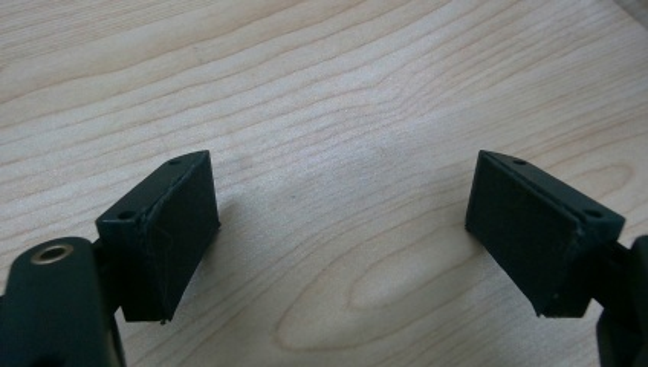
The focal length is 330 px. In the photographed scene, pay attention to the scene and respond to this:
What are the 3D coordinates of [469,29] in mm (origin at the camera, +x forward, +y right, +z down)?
(140, 62, -65)

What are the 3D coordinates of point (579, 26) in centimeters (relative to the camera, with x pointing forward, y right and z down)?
(14.3, 11.1, -6.8)

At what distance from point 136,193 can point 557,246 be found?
89mm

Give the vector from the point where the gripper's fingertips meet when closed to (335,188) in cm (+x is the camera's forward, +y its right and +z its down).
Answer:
(0.2, -0.1, 0.6)

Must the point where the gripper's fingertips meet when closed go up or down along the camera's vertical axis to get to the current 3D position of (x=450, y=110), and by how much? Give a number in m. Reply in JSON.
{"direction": "up", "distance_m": 0.022}

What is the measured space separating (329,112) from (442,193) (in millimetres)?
49

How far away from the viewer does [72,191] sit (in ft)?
0.348

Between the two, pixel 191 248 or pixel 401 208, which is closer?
pixel 191 248

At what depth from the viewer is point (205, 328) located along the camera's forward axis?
91mm

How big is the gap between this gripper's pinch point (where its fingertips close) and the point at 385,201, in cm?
1.8

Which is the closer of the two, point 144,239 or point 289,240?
point 144,239

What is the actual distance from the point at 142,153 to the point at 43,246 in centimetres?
5.3

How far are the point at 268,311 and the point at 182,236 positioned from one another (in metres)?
0.033

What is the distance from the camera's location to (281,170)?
0.365 feet

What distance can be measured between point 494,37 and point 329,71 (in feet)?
0.238

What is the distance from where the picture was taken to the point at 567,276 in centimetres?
6.4

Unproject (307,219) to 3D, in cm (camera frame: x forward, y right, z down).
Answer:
(10.5, -0.5, 1.1)

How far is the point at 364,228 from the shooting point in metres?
0.104

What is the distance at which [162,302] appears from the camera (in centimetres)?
7.1

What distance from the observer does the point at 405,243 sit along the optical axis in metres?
0.103

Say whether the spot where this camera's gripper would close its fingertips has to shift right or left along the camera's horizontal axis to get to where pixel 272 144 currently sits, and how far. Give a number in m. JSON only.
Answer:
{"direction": "left", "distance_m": 0.023}

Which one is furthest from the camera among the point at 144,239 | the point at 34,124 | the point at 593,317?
the point at 34,124

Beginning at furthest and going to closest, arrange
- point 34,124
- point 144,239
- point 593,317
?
point 34,124 > point 593,317 > point 144,239

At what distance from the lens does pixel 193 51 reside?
0.131 meters

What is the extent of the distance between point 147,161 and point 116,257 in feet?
0.176

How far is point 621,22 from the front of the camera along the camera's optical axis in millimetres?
144

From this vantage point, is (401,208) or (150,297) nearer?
(150,297)
